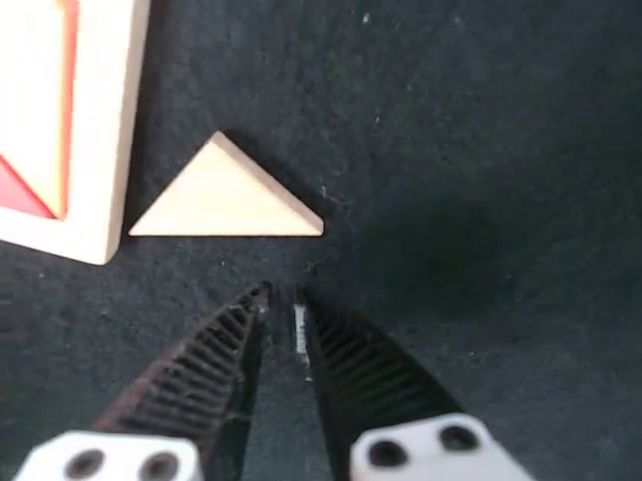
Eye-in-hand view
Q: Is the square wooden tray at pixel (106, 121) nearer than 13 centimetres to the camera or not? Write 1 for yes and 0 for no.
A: 1
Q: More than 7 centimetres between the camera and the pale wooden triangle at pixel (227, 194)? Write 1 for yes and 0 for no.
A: 1
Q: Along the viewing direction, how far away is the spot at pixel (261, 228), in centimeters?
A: The estimated depth of the spot at pixel (261, 228) from the camera is 11.3 centimetres.
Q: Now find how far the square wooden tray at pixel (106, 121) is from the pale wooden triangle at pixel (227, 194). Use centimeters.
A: The estimated distance from the square wooden tray at pixel (106, 121) to the pale wooden triangle at pixel (227, 194) is 3.2 centimetres.
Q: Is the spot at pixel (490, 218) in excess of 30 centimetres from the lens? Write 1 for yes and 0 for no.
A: 0
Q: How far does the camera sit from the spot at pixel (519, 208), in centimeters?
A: The range from the camera to the spot at pixel (519, 208) is 11.9 centimetres.
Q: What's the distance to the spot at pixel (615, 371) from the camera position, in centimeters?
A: Seen from the camera, the spot at pixel (615, 371) lies at a depth of 14.7 centimetres.
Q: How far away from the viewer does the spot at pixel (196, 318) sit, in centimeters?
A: The image puts the spot at pixel (196, 318) at a depth of 13.8 centimetres.
